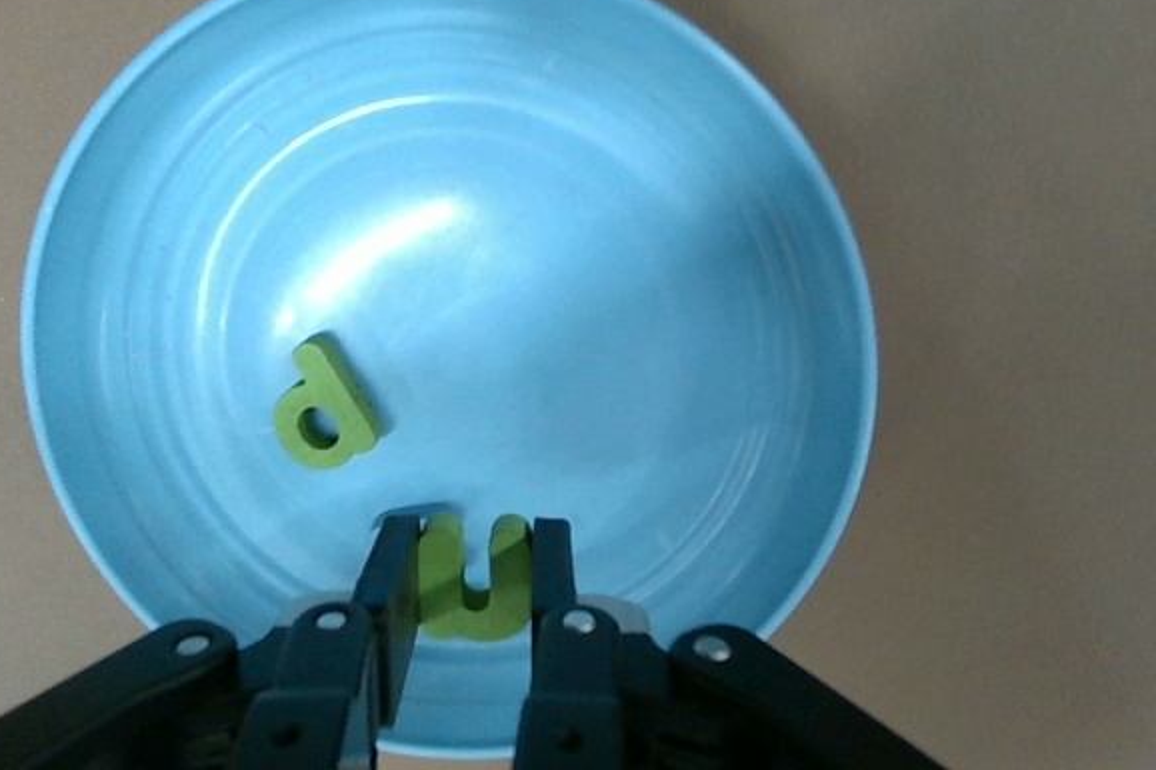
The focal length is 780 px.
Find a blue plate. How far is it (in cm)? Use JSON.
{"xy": [477, 111], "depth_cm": 18.5}
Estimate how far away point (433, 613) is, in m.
0.150
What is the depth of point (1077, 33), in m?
0.176
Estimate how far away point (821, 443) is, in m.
0.183
